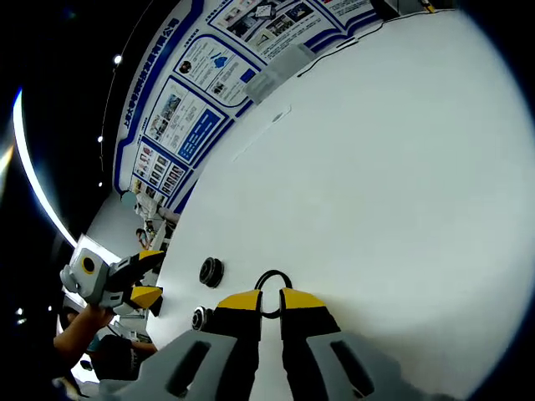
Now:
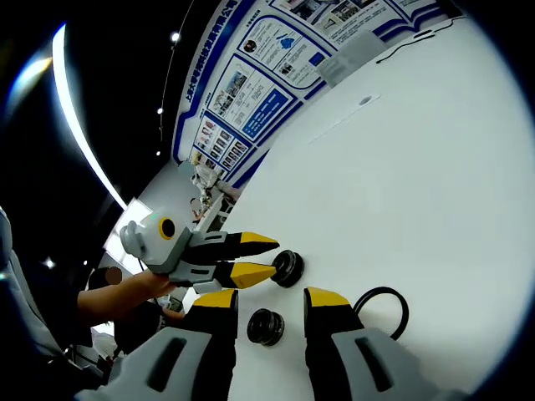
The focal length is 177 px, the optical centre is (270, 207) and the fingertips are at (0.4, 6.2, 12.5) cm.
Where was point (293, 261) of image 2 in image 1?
[213, 265]
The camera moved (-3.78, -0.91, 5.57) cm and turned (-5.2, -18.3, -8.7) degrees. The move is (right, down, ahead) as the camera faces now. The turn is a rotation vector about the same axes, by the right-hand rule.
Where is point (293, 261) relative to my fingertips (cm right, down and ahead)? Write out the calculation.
In image 1: (213, 265)
Lens distortion: too large to triangulate
Depth by eye ≈ 18.6 cm
Right of the camera ≈ 2.5 cm
Down from the camera ≈ 5.9 cm
Offset = (right, down, depth) − fingertips = (2.5, 5.9, 18.6) − (0.4, 6.2, 12.5) = (2.1, -0.3, 6.1) cm
Would the fingertips close on that exact spot? no
